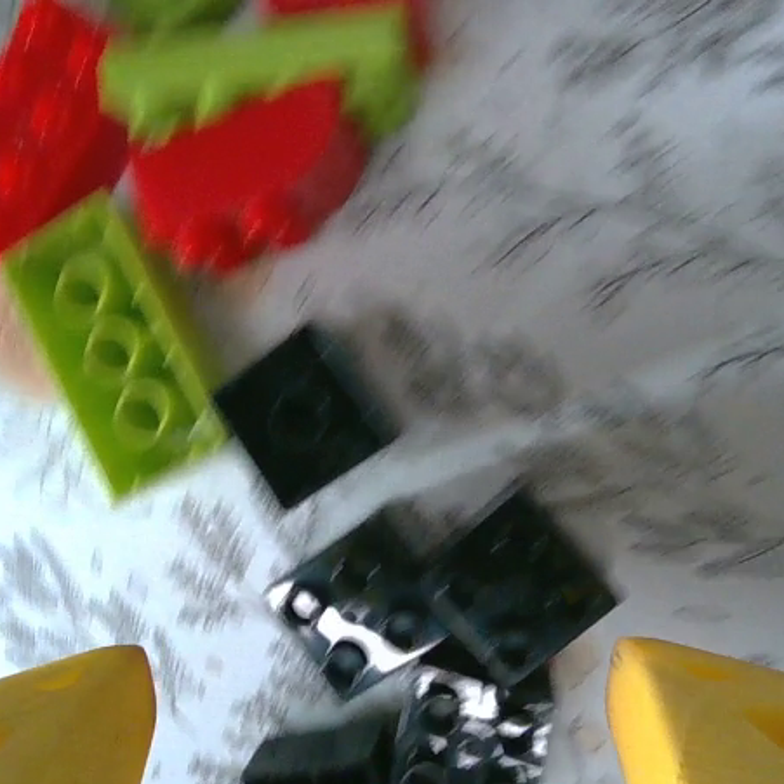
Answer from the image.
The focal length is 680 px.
Input: A hand reaching in from which edge of the photo is more likely to knock the long lime brick at (x=120, y=343), right or left? Answer in JSON.
Output: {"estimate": "left"}
Input: Which side of the frame, right or left, would you cut away to lose the small black plastic brick at (x=303, y=412) while keeping the long lime brick at (x=120, y=343)? Answer in JSON.
Output: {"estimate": "right"}
